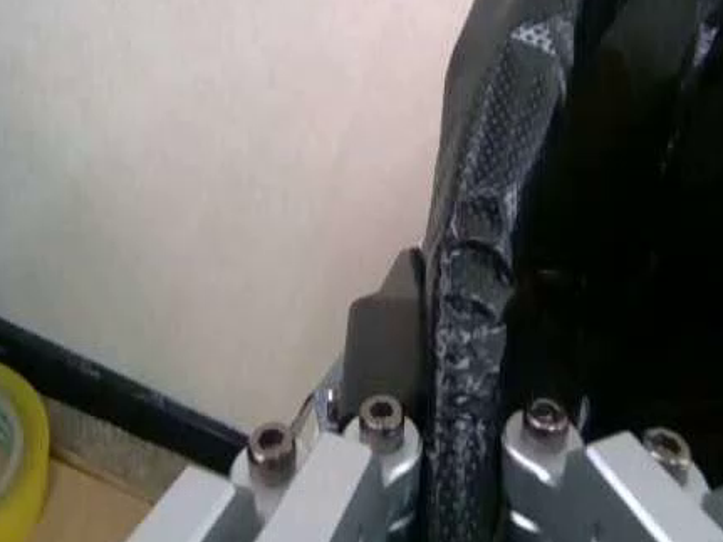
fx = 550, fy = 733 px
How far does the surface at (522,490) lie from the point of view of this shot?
It's 3.5 inches away.
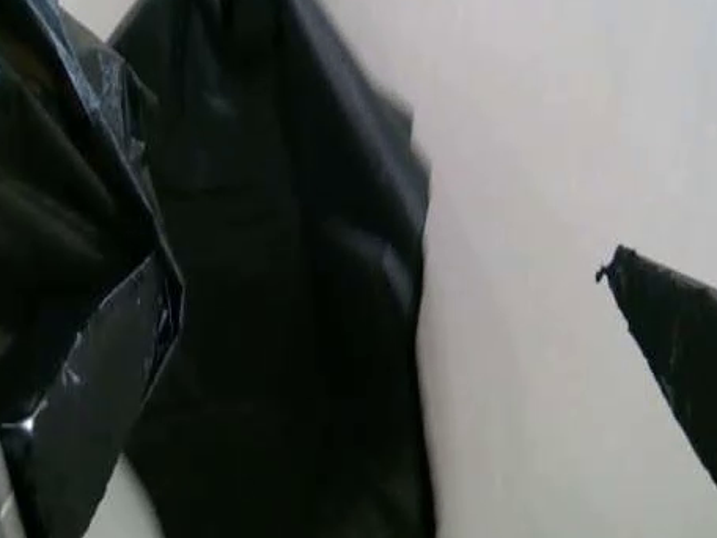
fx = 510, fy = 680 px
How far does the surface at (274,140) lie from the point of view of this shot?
It's 12.1 inches away.
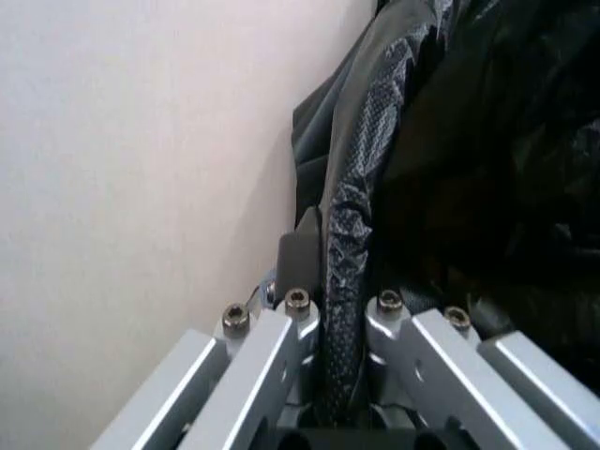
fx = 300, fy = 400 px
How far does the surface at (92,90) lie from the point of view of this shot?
It's 13.1 inches away.
